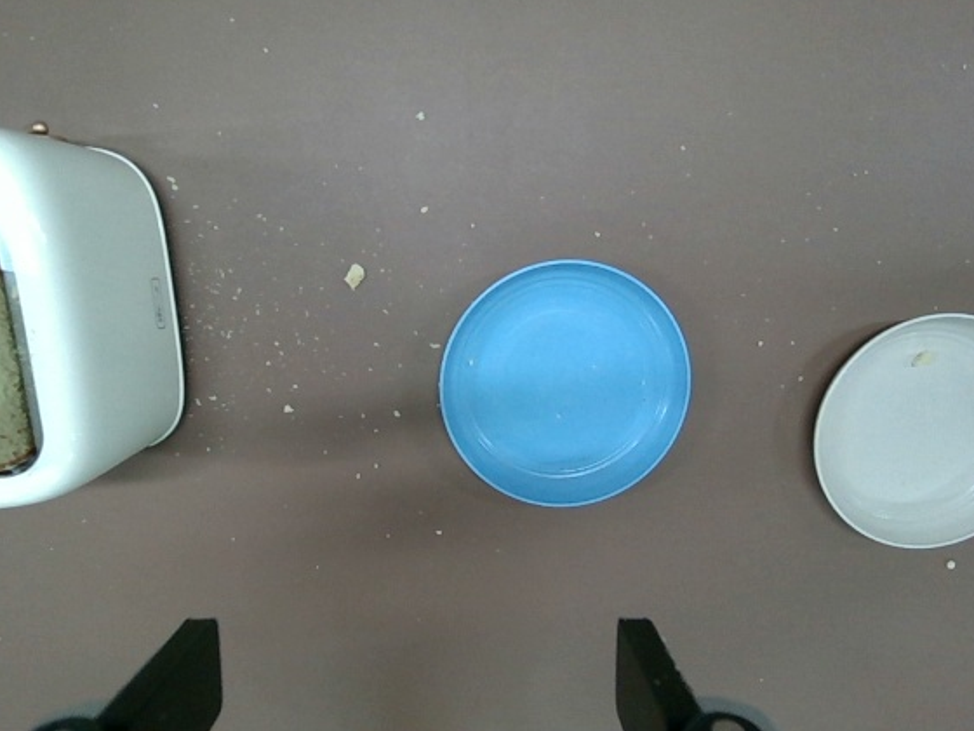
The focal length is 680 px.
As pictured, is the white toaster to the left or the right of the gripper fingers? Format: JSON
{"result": "left"}

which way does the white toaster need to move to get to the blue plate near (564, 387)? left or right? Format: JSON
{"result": "right"}

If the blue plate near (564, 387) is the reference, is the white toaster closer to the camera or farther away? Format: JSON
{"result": "closer"}

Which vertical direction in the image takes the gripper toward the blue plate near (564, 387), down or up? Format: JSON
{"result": "up"}

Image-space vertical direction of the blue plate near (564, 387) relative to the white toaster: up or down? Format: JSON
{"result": "down"}

